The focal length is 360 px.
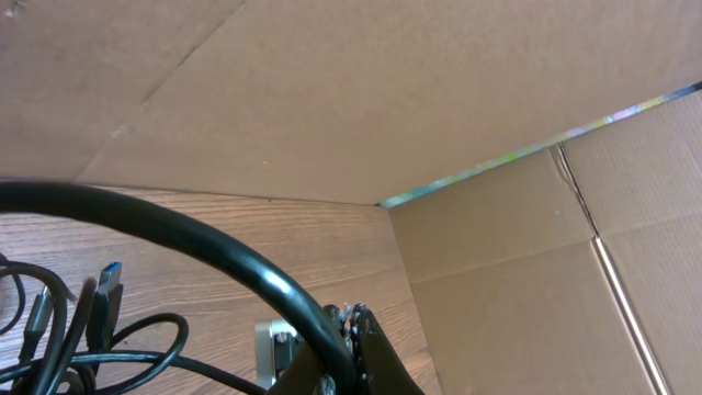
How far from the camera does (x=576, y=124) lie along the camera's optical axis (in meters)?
0.68

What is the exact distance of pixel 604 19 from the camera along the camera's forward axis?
1.198 ft

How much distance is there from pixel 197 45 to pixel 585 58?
0.44m

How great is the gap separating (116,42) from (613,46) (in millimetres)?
514

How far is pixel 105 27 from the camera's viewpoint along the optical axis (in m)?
0.23

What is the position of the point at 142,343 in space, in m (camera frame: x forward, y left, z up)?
(0.396, 0.236, -0.164)

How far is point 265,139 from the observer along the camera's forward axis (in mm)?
434

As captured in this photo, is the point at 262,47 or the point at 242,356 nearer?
the point at 262,47

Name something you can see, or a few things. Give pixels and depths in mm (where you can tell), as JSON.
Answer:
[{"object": "cardboard wall", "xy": [494, 252], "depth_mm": 838}, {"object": "blue-tipped plug", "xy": [105, 288]}]

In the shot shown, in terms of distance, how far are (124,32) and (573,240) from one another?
32.65 inches

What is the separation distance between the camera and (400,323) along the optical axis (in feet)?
2.77

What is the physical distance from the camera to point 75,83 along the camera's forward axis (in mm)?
270

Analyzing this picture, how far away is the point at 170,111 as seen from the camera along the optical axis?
13.09 inches

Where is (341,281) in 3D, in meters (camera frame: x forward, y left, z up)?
(0.721, 0.021, -0.168)

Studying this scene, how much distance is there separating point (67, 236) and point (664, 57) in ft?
2.54

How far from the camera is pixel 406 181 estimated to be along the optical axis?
78.4 centimetres

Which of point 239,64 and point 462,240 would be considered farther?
point 462,240

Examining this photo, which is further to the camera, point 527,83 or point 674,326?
point 674,326
